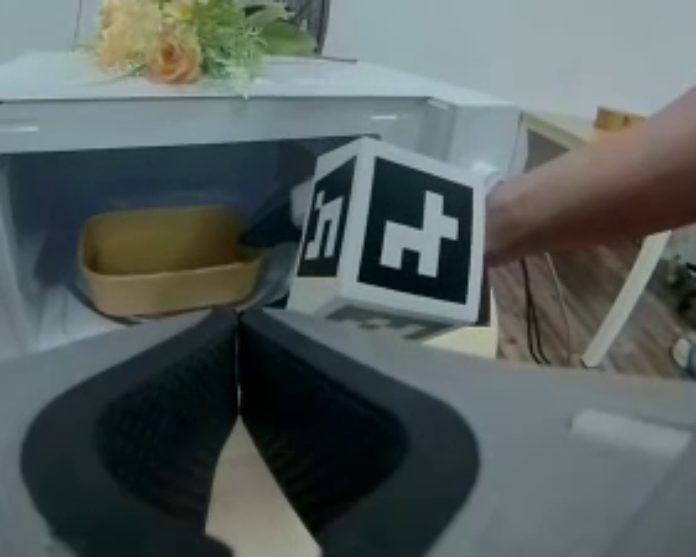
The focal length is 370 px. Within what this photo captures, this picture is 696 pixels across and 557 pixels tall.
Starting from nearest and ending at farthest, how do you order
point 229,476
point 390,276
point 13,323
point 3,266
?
point 390,276 < point 3,266 < point 13,323 < point 229,476

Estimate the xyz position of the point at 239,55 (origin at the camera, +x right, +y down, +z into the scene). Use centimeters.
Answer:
(-6.9, -14.8, 21.4)

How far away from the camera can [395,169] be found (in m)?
0.15

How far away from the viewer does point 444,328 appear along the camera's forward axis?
0.575 ft

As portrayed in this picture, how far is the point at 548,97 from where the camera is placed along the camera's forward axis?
1.89 metres

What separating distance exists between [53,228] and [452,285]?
42.5 centimetres

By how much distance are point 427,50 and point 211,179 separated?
1.59 meters

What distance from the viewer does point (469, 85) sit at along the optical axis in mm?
1766

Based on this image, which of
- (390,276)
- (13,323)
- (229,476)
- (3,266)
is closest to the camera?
(390,276)

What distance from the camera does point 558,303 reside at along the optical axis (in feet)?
6.35

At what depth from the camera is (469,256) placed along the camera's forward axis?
16.9 centimetres

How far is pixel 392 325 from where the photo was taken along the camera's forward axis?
0.17m

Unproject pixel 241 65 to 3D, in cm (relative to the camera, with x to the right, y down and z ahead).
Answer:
(-6.6, -13.8, 21.2)

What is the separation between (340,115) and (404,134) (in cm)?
7.2

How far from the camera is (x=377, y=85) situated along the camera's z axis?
0.985ft

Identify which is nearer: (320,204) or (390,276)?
(390,276)

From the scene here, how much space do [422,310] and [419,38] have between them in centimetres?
183.7

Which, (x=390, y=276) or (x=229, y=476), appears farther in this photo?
(x=229, y=476)

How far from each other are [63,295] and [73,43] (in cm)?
178.0

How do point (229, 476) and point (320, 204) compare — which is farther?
point (229, 476)

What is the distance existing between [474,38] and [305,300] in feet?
6.46

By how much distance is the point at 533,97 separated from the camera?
187.4cm

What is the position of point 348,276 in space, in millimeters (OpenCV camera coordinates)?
(0, -1, 146)
